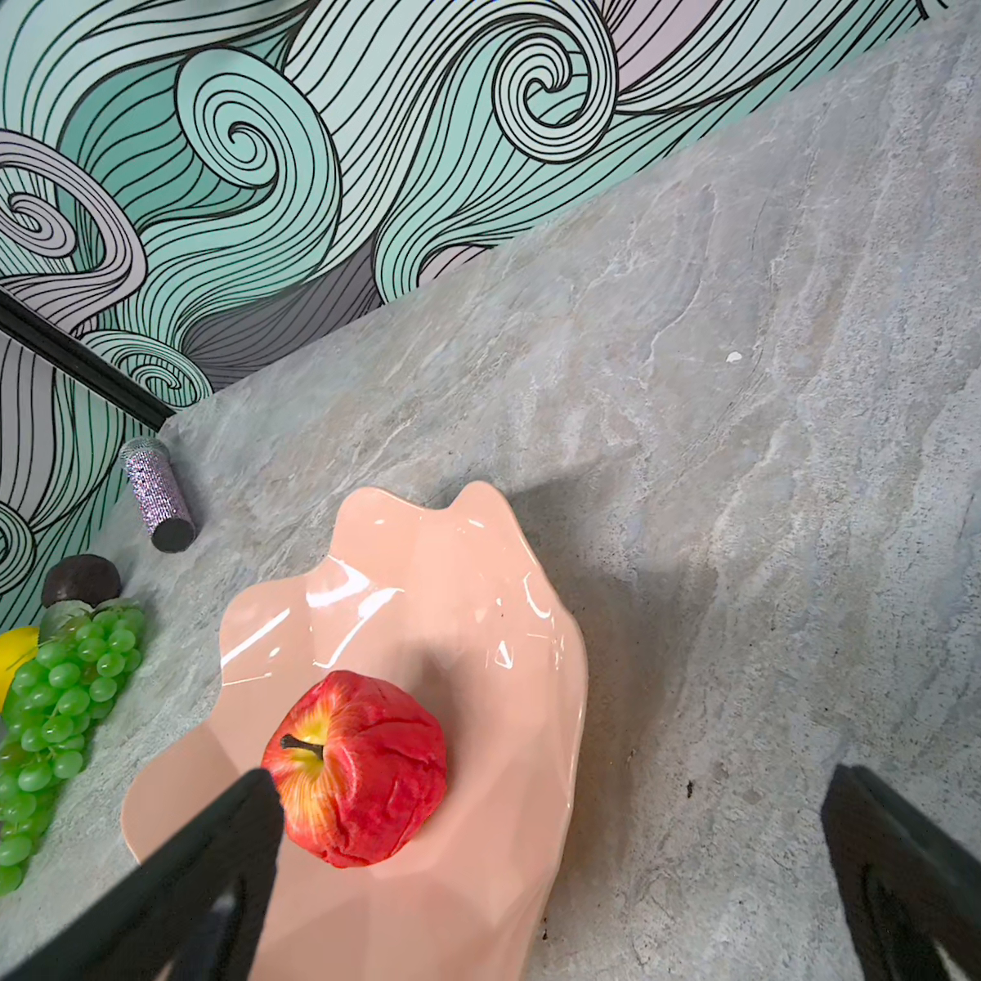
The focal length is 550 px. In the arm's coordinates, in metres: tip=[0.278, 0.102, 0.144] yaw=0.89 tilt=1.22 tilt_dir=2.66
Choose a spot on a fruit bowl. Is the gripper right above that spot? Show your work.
Fruit bowl: at (427, 604)
Where the gripper would land: (738, 887)
Error right in the picture ≈ -0.137 m
Error up in the picture ≈ 0.126 m
Picture right, in the arm's axes = (cos(yaw), sin(yaw)) = (cos(0.89), sin(0.89)) = (0.629, 0.777)
Picture up, in the arm's axes = (-sin(yaw), cos(yaw)) = (-0.777, 0.629)
Move = error right × picture right + error up × picture up = -0.137 × (0.629, 0.777) + 0.126 × (-0.777, 0.629) = (-0.184, -0.027) m
Target = tip + move = (0.278, 0.102) + (-0.184, -0.027) = (0.094, 0.075) m
Distance to move = √((-0.184)² + (-0.027)²) = 0.186 m
Lined up (within 0.02 m)? 0.186 ≥ 0.02, so no
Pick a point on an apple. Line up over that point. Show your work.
Apple: at (357, 747)
Where the gripper would land: (738, 887)
Error right in the picture ≈ -0.124 m
Error up in the picture ≈ 0.044 m
Picture right, in the arm's axes = (cos(yaw), sin(yaw)) = (cos(0.89), sin(0.89)) = (0.629, 0.777)
Picture up, in the arm's axes = (-sin(yaw), cos(yaw)) = (-0.777, 0.629)
Move = error right × picture right + error up × picture up = -0.124 × (0.629, 0.777) + 0.044 × (-0.777, 0.629) = (-0.112, -0.069) m
Target = tip + move = (0.278, 0.102) + (-0.112, -0.069) = (0.166, 0.033) m
Distance to move = √((-0.112)² + (-0.069)²) = 0.132 m
Already lined up (within 0.02 m)? 0.132 ≥ 0.02, so no
